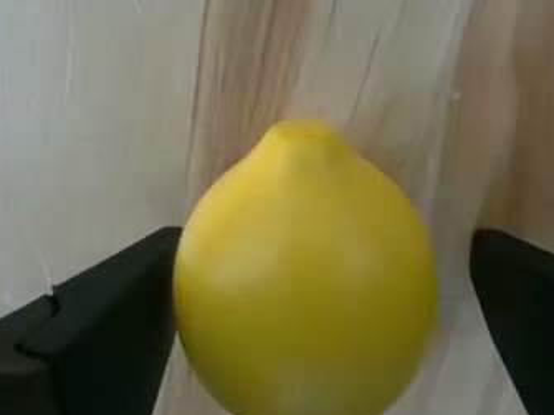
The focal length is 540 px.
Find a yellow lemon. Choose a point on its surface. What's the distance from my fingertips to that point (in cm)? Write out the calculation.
Where the fingertips would meet: at (332, 251), depth ≈ 11.0 cm
Yellow lemon: at (306, 280), depth ≈ 8.7 cm
Forward = object depth - fingertip depth = 8.7 - 11.0 = -2.3 cm
Right of the fingertips ≈ -0.6 cm
Down from the fingertips ≈ 0.1 cm
Distance = √(forward² + right² + down²) = √((-2.3)² + (-0.6)² + 0.1²) = 2.4 cm
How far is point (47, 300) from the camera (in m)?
0.07
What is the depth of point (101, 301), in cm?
7.2
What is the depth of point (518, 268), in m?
0.09
